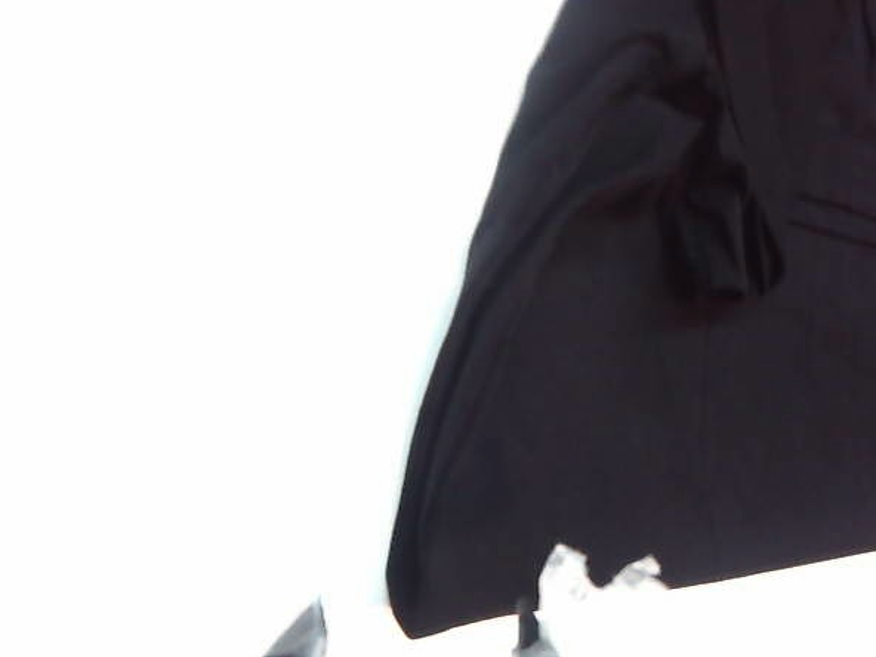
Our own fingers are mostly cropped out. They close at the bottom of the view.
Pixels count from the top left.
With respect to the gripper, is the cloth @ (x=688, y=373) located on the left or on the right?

Right

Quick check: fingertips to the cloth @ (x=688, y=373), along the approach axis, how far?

0.15 metres

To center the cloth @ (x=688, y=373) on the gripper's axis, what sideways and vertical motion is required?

Right: 0.08 metres and down: 0.05 metres

